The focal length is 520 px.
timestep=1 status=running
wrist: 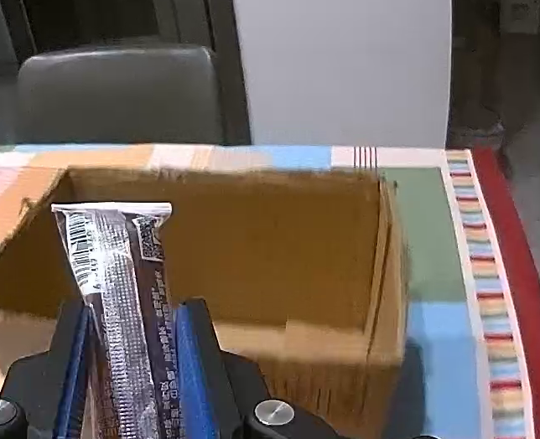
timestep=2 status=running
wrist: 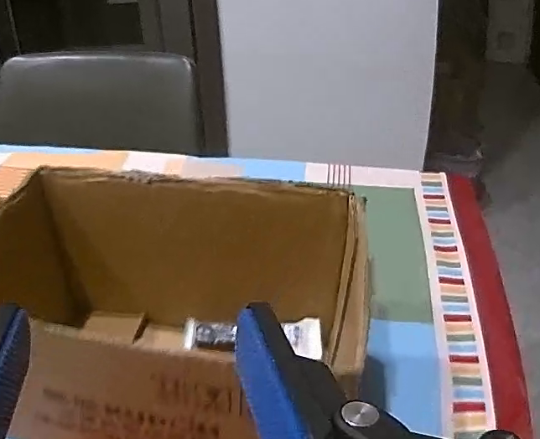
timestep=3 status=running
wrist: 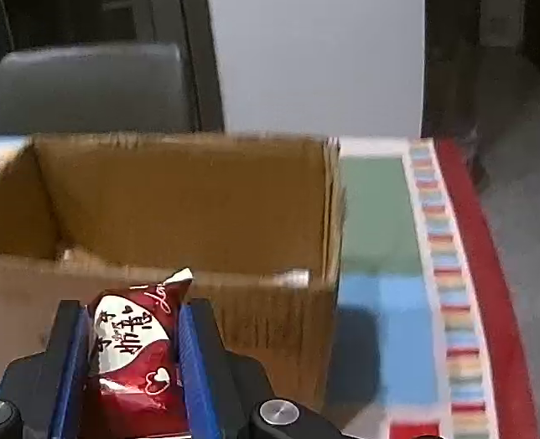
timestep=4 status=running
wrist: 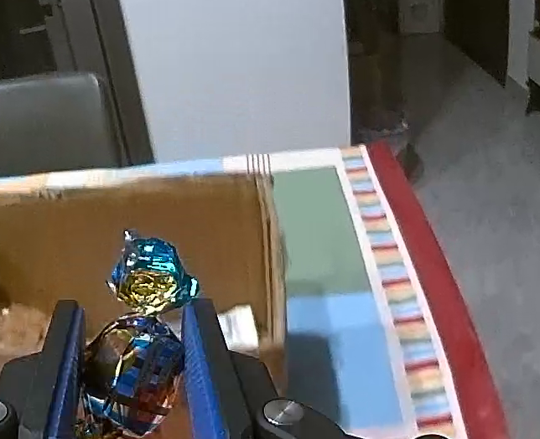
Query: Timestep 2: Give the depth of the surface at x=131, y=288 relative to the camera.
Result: Maybe 404 millimeters.
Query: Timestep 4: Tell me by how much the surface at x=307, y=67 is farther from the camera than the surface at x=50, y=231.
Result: By about 1044 millimeters.
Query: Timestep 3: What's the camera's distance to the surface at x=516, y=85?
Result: Approximately 2671 millimeters.
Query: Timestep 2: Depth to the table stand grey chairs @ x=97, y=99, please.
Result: Roughly 740 millimeters.
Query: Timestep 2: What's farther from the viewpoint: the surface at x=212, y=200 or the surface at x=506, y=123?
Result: The surface at x=506, y=123, I'd say.
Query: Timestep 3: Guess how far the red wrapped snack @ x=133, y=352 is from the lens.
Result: Its depth is about 115 millimeters.
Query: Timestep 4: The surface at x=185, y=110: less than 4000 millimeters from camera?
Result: Yes.
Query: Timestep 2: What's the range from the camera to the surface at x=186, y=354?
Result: Its depth is about 219 millimeters.
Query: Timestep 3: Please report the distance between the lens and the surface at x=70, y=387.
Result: About 88 millimeters.
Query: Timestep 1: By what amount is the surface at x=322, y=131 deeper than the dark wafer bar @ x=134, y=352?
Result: I'd say 1401 millimeters.
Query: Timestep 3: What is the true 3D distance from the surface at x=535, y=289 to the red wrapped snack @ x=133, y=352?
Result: Around 1568 millimeters, point to point.
